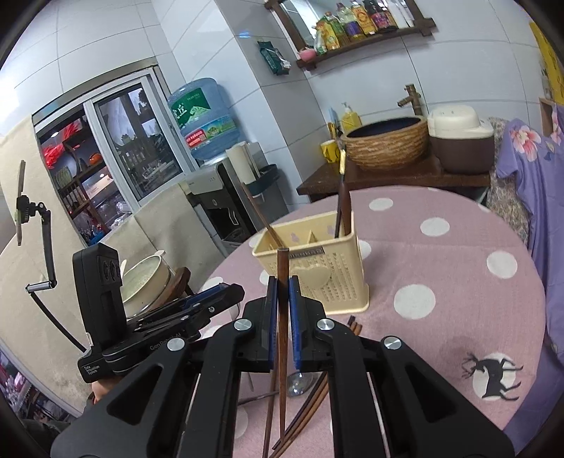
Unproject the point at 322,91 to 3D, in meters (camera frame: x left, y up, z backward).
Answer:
(-0.220, 0.755, -1.016)

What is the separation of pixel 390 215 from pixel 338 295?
0.295m

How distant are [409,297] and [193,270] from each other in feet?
3.553

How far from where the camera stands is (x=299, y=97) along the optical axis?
96.8cm

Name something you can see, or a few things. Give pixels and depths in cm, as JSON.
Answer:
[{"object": "rice cooker", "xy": [458, 137], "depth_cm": 41.0}, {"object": "brown wooden chopstick", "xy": [282, 267], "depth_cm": 11.9}]

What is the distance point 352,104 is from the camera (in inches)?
38.25

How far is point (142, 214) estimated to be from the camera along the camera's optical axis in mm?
905

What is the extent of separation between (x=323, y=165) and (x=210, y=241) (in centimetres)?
75.2

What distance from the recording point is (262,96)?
0.813 m

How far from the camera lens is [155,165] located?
3.323 feet

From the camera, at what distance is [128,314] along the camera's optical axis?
0.542 meters

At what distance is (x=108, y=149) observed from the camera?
756 mm

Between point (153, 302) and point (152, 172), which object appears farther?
point (152, 172)

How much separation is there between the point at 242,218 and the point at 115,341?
2.807ft

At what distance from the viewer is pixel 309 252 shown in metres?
0.269

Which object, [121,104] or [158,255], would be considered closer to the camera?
[158,255]

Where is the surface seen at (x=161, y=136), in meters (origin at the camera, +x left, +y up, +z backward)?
(0.684, 0.517, -1.014)

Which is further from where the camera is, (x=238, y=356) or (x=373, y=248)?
(x=373, y=248)
